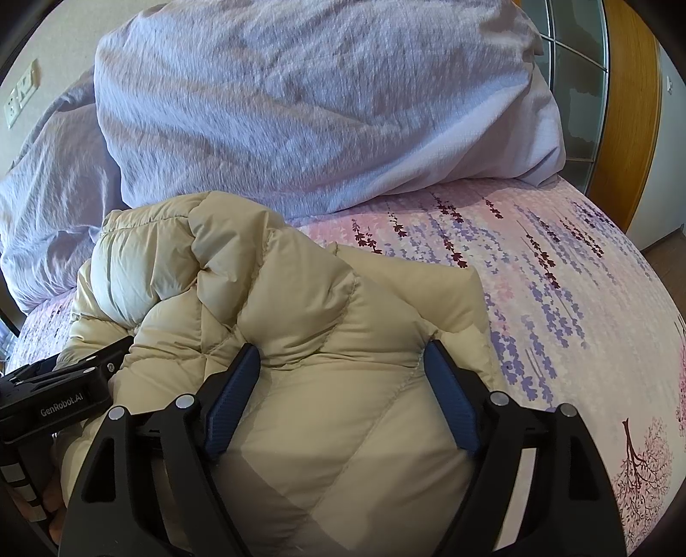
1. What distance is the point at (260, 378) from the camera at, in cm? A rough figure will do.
Approximately 10 centimeters.
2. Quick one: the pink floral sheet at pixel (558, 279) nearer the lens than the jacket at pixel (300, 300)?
nope
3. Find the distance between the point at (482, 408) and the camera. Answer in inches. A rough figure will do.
Depth: 3 inches.
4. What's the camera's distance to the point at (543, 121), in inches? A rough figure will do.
8 inches, roughly.
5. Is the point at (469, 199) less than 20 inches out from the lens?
yep
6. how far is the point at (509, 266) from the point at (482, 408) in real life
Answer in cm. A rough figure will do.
Straight line: 17 centimeters.
